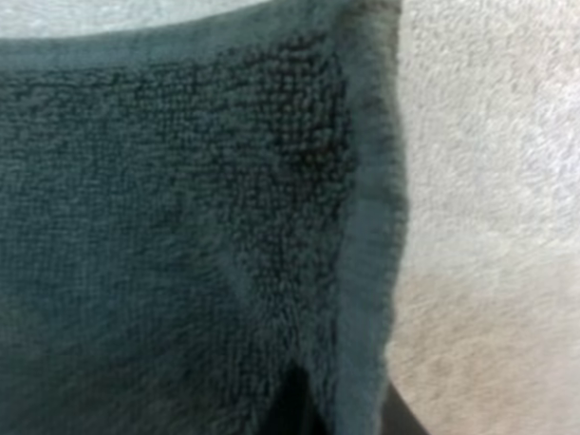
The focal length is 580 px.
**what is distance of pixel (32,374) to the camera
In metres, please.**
I'd say 0.177 metres.

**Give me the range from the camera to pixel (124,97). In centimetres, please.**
Depth: 16.6 centimetres.

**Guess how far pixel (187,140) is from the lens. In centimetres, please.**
Looks like 16.6 centimetres.

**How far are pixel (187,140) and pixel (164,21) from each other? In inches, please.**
About 1.4 inches apart.

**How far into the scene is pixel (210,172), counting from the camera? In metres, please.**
Its depth is about 0.165 metres.

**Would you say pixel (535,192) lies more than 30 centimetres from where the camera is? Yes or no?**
No

